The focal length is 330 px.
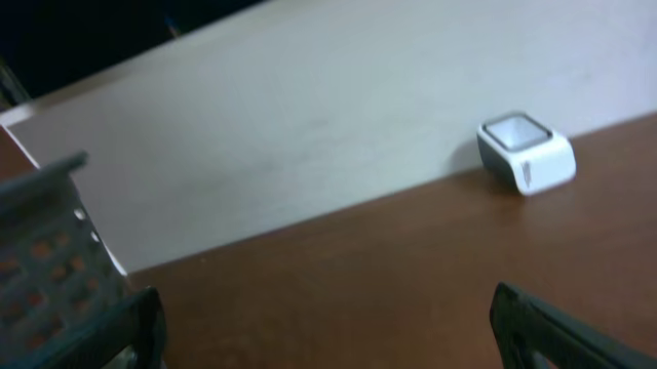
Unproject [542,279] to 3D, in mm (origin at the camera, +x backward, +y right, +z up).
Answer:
(-346, 222, -98)

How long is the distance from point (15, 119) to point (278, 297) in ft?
2.029

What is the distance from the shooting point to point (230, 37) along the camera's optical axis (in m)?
0.554

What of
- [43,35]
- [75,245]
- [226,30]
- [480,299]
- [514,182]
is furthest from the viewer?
[43,35]

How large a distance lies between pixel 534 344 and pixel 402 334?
0.298 meters

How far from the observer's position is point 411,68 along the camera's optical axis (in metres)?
0.559

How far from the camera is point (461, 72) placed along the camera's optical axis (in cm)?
55.7

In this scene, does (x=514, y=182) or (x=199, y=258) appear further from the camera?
(x=199, y=258)

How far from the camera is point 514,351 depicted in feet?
0.267

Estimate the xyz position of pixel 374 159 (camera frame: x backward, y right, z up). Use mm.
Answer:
(-623, 82, 49)

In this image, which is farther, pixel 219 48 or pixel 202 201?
pixel 202 201

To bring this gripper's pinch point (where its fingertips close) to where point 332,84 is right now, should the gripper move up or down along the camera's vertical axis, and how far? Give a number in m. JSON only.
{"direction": "up", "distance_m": 0.208}

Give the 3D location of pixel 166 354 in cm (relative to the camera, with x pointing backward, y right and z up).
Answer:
(-44.4, -22.0, -22.7)

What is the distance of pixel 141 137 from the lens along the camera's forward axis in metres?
0.625

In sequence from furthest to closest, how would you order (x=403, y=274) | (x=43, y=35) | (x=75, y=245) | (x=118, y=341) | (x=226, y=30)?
1. (x=43, y=35)
2. (x=226, y=30)
3. (x=403, y=274)
4. (x=75, y=245)
5. (x=118, y=341)

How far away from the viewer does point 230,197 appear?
66.5 centimetres

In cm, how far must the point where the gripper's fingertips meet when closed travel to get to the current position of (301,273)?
42.7

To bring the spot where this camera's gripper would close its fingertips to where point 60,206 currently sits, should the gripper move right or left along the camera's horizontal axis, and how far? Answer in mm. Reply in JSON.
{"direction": "left", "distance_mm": 186}

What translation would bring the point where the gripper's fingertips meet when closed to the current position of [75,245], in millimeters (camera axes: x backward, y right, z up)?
(-146, -185, -10)

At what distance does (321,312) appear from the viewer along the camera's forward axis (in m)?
0.417

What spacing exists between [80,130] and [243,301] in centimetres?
46.3

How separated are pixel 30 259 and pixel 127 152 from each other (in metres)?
0.487

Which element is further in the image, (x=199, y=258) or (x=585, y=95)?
(x=199, y=258)

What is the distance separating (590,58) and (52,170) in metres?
0.717

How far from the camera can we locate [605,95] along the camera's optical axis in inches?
22.05

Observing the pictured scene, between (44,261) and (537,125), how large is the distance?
603 millimetres

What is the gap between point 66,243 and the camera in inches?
9.17
